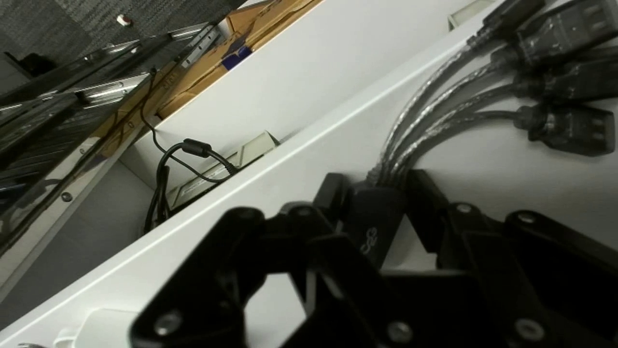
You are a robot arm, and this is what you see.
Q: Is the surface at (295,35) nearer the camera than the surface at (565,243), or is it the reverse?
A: surface at (565,243)
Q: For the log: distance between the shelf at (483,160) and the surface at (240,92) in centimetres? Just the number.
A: 39.6
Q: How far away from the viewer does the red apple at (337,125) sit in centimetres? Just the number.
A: red apple not found
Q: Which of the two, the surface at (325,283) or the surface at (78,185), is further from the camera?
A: surface at (78,185)
